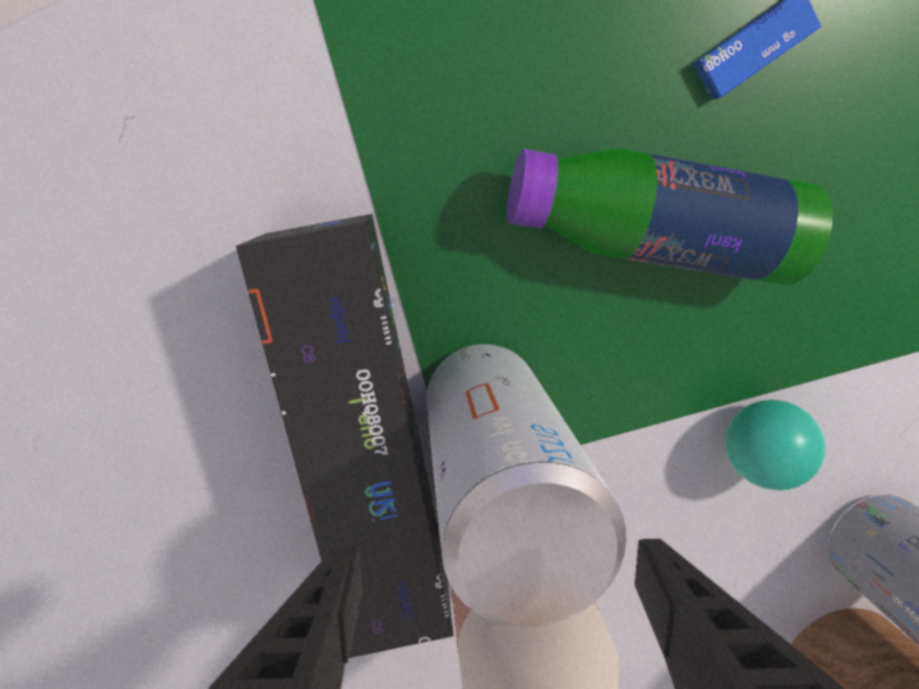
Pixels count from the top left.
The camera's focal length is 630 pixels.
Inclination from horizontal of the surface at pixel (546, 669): 68°
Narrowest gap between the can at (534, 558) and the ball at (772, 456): 9.2 cm
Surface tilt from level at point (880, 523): 90°
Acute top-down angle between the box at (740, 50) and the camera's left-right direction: 35°
